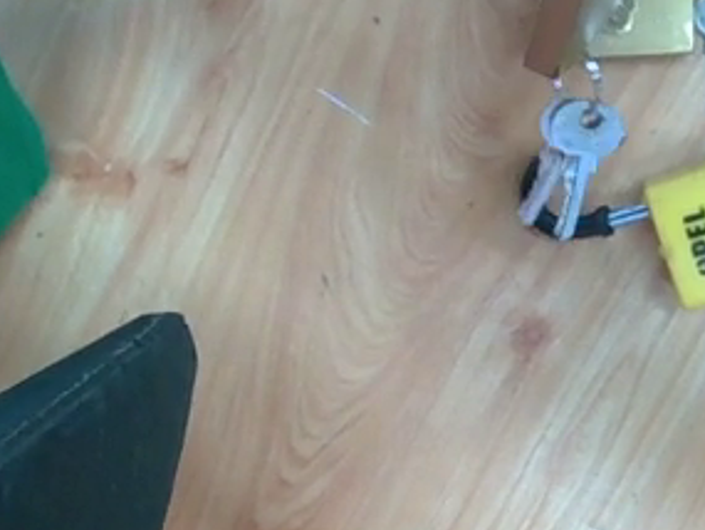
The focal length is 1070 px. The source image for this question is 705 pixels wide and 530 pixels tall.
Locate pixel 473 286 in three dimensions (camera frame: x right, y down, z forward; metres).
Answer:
(0.044, 0.007, 0.377)

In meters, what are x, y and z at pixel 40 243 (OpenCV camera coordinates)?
(-0.114, -0.008, 0.413)

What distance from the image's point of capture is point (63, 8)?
39.8cm

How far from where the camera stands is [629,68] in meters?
0.353

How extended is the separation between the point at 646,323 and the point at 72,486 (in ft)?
0.931

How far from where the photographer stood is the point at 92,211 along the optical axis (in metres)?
0.406

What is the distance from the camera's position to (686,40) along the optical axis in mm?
335

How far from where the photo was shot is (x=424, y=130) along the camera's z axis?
373 millimetres

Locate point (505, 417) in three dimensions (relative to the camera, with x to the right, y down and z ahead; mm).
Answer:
(55, 54, 381)

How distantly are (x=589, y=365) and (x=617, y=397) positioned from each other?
0.58 inches

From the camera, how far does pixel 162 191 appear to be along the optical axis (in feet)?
1.309

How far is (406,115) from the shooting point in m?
0.374

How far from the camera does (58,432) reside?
10.8 cm

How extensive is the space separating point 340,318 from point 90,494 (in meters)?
0.274

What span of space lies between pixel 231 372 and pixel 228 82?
0.346 feet

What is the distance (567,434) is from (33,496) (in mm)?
296

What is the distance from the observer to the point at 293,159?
0.386m
